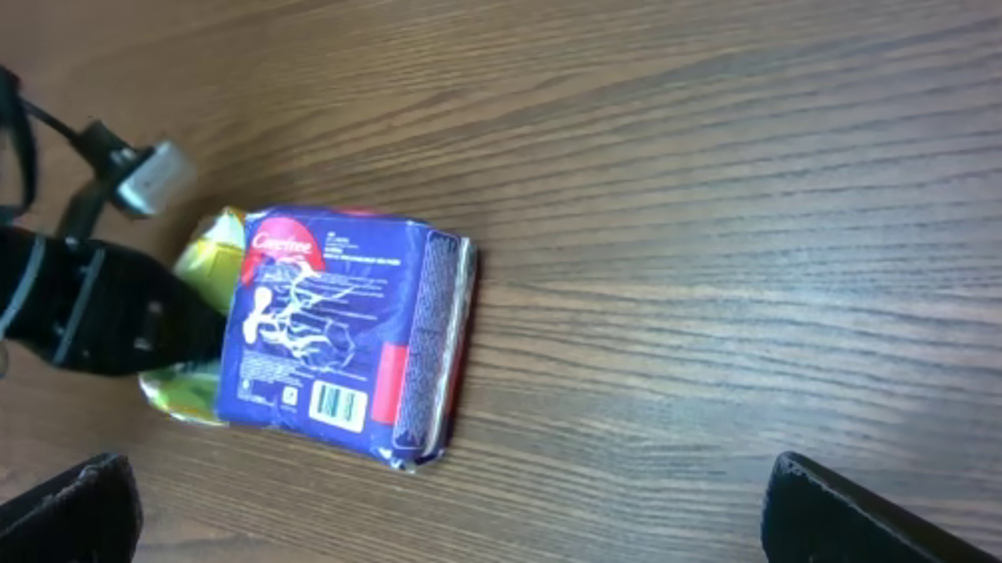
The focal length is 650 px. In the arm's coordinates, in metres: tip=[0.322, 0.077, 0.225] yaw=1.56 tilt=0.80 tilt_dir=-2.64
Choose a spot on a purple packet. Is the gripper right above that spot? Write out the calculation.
Purple packet: at (338, 334)
Going straight down, the gripper lands at: (674, 440)
Error right in the picture ≈ -0.152 m
Error up in the picture ≈ 0.049 m
Picture right, in the arm's axes = (cos(yaw), sin(yaw)) = (cos(1.56), sin(1.56)) = (0.011, 1.000)
Picture up, in the arm's axes = (-sin(yaw), cos(yaw)) = (-1.000, 0.011)
Move = error right × picture right + error up × picture up = -0.152 × (0.011, 1.000) + 0.049 × (-1.000, 0.011) = (-0.051, -0.151) m
Target = tip + move = (0.322, 0.077) + (-0.051, -0.151) = (0.271, -0.074) m
Length of the move = √((-0.051)² + (-0.151)²) = 0.159 m
Lined up (within 0.02 m)? 0.159 ≥ 0.02, so no
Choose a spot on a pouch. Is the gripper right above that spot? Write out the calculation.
Pouch: at (206, 262)
Going straight down, the gripper lands at: (674, 440)
Error right in the picture ≈ -0.260 m
Error up in the picture ≈ 0.099 m
Picture right, in the arm's axes = (cos(yaw), sin(yaw)) = (cos(1.56), sin(1.56)) = (0.011, 1.000)
Picture up, in the arm's axes = (-sin(yaw), cos(yaw)) = (-1.000, 0.011)
Move = error right × picture right + error up × picture up = -0.260 × (0.011, 1.000) + 0.099 × (-1.000, 0.011) = (-0.102, -0.259) m
Target = tip + move = (0.322, 0.077) + (-0.102, -0.259) = (0.220, -0.182) m
Length of the move = √((-0.102)² + (-0.259)²) = 0.278 m
Lined up (within 0.02 m)? 0.278 ≥ 0.02, so no
